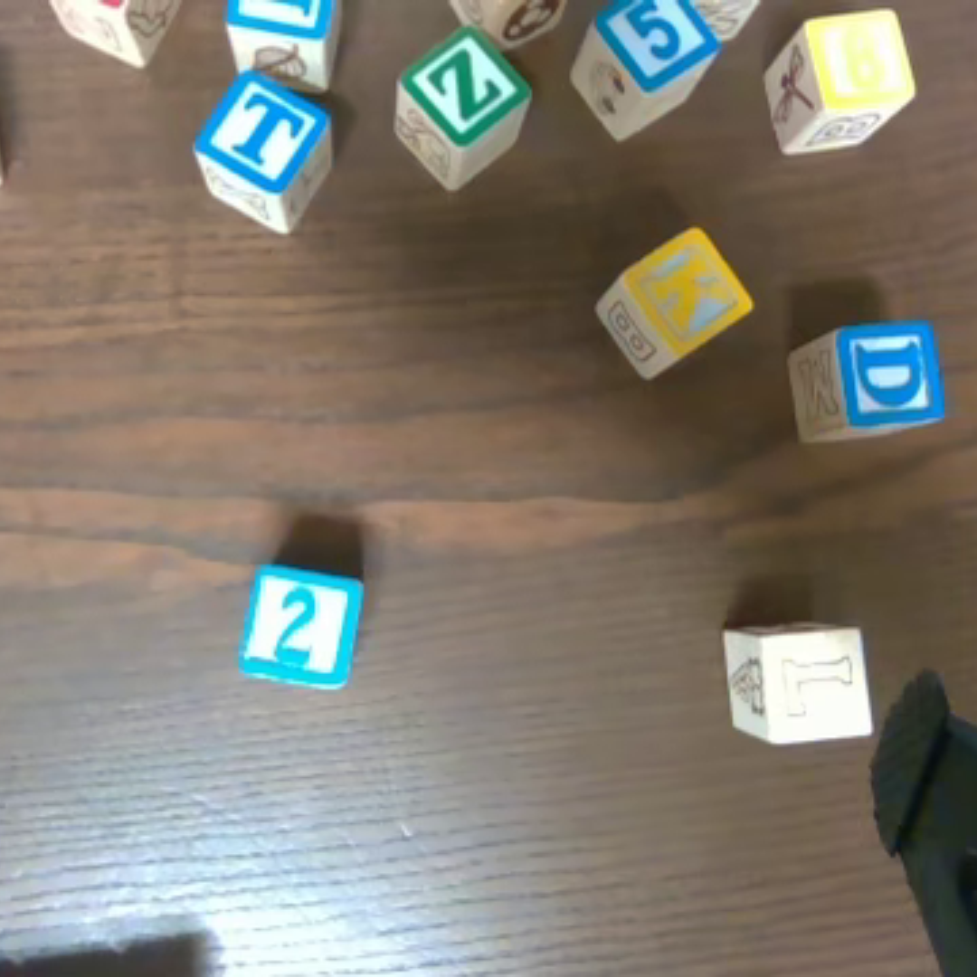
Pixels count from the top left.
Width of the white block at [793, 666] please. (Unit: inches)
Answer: 1.5
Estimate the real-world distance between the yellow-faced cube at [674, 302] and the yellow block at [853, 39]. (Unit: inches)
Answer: 4.1
